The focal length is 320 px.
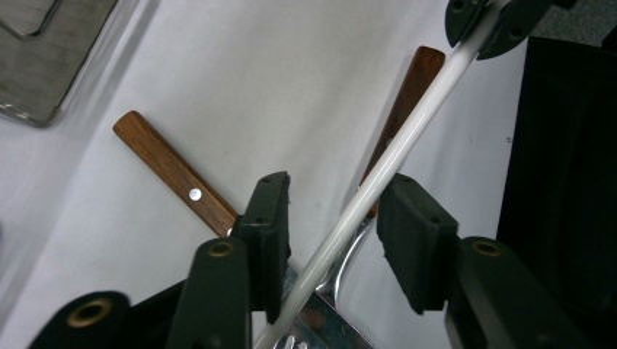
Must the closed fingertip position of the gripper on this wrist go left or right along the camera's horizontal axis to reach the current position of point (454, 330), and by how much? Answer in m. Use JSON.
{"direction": "right", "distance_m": 0.023}

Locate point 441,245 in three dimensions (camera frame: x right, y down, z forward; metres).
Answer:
(0.030, 0.016, 0.071)

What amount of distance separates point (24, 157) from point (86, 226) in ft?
0.184

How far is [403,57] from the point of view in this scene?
0.593 ft

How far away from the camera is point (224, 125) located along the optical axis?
17.3 cm

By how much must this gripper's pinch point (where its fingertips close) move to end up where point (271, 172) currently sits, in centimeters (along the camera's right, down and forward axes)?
(-2.9, -0.9, 5.2)

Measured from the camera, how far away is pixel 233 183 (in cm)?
16.5

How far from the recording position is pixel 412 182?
0.304ft

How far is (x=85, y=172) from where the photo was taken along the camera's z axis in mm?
169

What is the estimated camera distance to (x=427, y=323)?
14.5cm

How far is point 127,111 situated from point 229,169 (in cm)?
7.0

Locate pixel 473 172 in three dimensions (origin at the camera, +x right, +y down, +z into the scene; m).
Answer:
(0.085, -0.001, 0.162)

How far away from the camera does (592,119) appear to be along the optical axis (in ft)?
0.687

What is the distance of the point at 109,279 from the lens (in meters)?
0.154

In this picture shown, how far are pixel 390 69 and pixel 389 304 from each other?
126 mm

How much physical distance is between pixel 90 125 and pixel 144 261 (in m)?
0.084

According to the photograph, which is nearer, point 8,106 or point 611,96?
point 8,106

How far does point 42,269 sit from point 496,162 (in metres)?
0.237

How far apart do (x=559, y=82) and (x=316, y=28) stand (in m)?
0.182

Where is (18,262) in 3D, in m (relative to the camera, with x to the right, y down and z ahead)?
(-0.146, 0.044, 0.158)

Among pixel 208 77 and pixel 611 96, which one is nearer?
pixel 208 77

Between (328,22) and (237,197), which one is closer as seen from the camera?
(237,197)

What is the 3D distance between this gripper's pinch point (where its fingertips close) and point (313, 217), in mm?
48

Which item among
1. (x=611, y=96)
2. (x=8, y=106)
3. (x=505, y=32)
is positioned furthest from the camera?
(x=611, y=96)

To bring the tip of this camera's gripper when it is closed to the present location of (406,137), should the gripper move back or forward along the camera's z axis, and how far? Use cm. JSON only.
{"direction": "back", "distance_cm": 2.6}

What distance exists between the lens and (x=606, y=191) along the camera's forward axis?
19.2 cm

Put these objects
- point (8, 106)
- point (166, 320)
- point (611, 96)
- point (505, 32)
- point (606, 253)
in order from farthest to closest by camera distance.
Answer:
1. point (611, 96)
2. point (606, 253)
3. point (8, 106)
4. point (505, 32)
5. point (166, 320)
